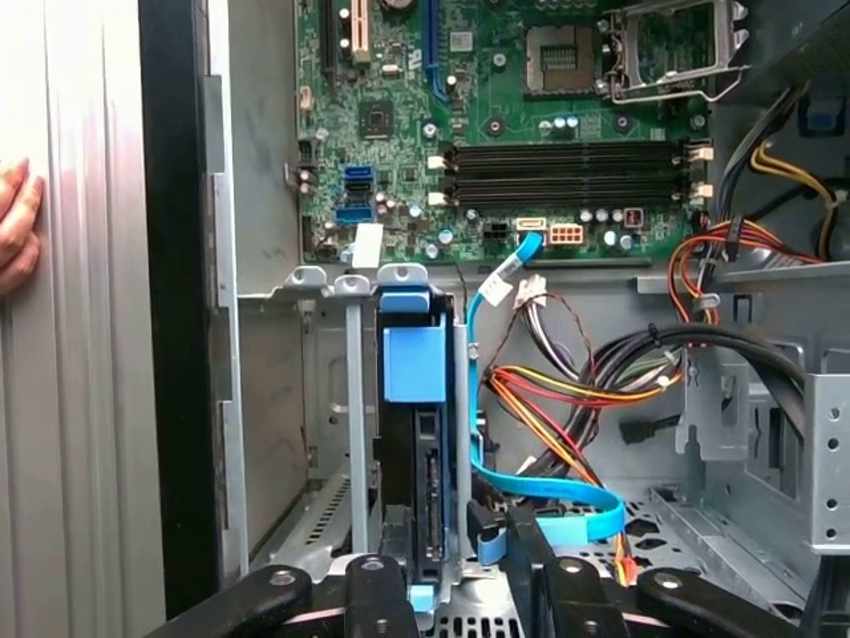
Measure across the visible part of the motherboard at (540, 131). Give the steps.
True size ≈ 24.2 cm
Edges: (299, 131), (708, 131)
Apparent size = 708 − 299 = 409 px
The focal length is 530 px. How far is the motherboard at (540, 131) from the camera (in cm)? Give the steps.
Distance from the camera = focal length × true size ÷ apparent size = 530 × 24.2 ÷ 409 = 31.4 cm
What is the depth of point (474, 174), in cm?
30.9
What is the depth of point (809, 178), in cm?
25.3
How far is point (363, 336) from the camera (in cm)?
18.7
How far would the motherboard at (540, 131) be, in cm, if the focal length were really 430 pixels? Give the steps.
Distance from the camera = focal length × true size ÷ apparent size = 430 × 24.2 ÷ 409 = 25.4 cm
